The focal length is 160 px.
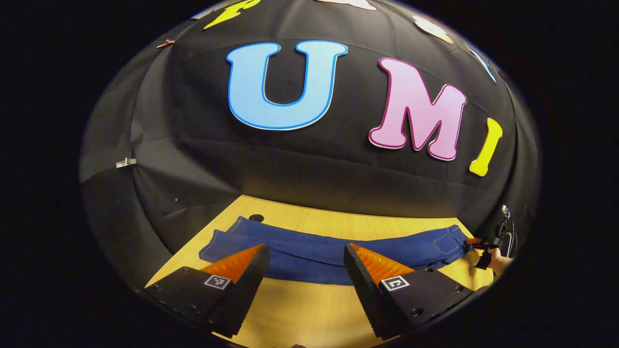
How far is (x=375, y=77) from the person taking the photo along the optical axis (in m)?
0.298

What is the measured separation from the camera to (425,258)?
1.136ft

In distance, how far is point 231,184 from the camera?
595 mm

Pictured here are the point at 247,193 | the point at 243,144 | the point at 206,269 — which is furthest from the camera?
the point at 247,193

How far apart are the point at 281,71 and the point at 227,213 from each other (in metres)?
0.587

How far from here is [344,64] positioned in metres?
0.290

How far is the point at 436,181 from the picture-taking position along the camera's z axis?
0.442m

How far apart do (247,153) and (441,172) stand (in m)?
0.677

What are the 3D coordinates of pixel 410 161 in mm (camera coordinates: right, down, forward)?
(301, -55, 416)

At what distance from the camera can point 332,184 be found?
0.511 metres

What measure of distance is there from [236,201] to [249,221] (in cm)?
16.9

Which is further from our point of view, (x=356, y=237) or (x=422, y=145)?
(x=356, y=237)

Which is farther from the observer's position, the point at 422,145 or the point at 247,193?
the point at 247,193

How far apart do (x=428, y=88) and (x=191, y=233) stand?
44.83 inches

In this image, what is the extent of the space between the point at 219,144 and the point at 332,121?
386 mm

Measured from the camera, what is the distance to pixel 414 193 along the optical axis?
0.488 meters

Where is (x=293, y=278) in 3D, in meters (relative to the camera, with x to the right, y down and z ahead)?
(-0.048, 0.285, 0.311)

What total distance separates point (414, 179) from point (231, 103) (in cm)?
63.8

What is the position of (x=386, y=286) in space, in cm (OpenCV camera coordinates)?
(4.3, 7.3, 6.2)

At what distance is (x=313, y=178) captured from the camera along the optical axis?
50.7 centimetres

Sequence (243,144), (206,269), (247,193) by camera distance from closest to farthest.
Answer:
(206,269), (243,144), (247,193)

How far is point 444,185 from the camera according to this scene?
44.7cm
